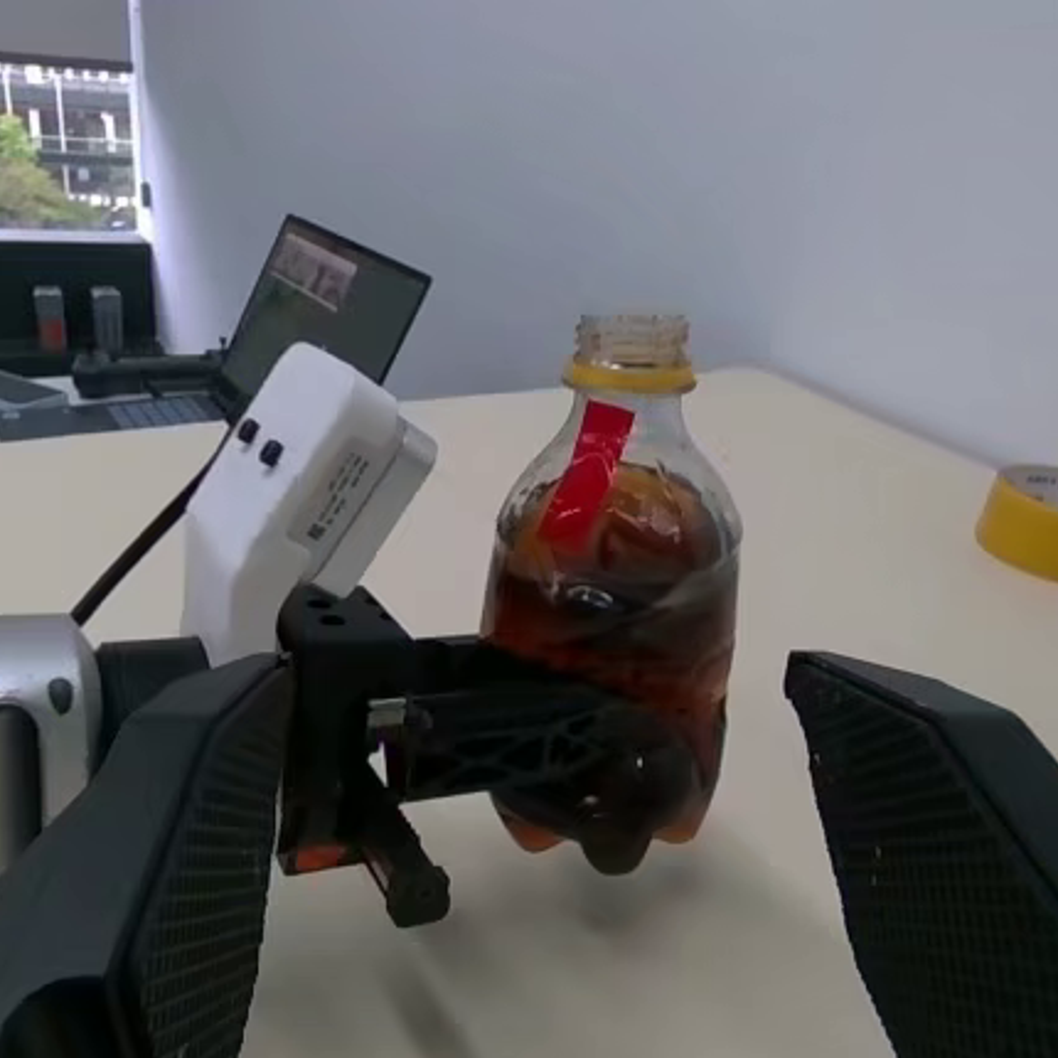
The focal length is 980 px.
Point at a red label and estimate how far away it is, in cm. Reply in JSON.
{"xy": [584, 471], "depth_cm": 24.7}
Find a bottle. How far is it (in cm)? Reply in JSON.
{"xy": [611, 631], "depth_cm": 24.4}
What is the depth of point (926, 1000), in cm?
7.7
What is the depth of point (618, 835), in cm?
26.7
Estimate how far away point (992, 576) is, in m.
0.566
